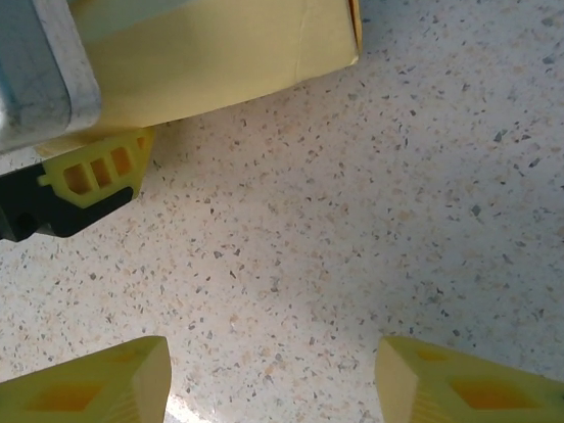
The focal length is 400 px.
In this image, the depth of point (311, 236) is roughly 17.5 cm.
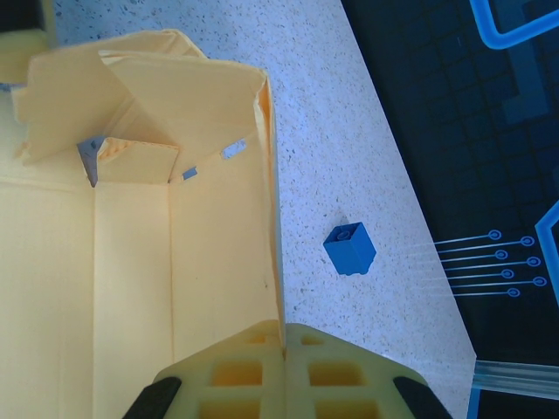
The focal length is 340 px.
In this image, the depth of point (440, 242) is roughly 58.7 cm.
